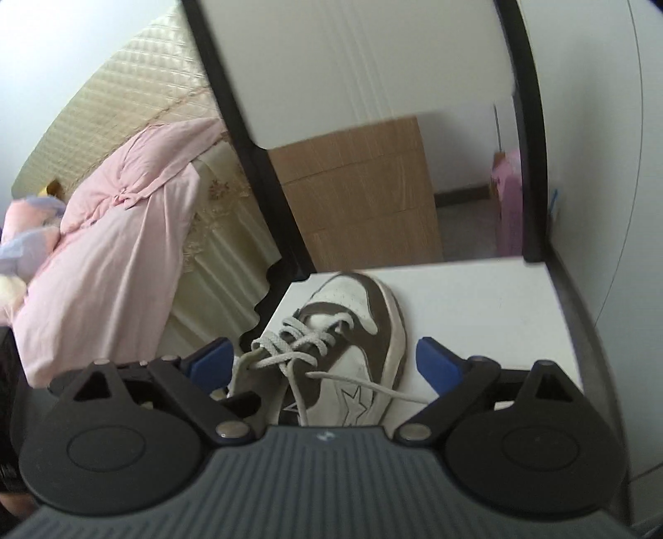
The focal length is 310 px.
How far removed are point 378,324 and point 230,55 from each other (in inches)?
12.81

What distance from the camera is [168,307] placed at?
517 millimetres

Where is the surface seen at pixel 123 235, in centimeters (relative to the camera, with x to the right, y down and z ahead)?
(-37.0, -5.9, 48.8)

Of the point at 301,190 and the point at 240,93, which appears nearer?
the point at 240,93

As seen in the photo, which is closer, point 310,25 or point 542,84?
point 310,25

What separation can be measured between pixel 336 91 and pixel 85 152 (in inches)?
51.19

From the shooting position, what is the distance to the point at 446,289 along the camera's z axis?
324 mm

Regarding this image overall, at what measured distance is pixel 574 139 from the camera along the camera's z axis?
0.421 m

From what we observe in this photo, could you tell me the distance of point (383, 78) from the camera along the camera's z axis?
0.820 ft

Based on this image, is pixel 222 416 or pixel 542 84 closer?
pixel 222 416

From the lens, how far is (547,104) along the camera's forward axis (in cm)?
48.1

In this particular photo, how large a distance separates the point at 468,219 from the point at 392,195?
0.530 metres

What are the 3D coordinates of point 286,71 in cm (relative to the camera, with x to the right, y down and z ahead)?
(-3.7, -20.3, 27.3)

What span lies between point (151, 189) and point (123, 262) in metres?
0.203

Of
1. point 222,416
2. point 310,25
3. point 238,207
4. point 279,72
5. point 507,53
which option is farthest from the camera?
point 238,207

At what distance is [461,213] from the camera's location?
1070 millimetres

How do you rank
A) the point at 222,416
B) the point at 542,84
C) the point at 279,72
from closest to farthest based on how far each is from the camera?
the point at 222,416 < the point at 279,72 < the point at 542,84

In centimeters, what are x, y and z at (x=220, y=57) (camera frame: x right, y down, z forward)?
(-11.7, -24.0, 27.9)

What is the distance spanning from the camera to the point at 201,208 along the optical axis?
683 mm

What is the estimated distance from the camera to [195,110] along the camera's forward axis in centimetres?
85.1

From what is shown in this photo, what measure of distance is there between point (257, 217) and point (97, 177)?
0.485 meters

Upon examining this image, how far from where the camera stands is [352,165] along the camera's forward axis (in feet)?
2.066

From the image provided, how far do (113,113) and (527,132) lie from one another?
1.263 meters
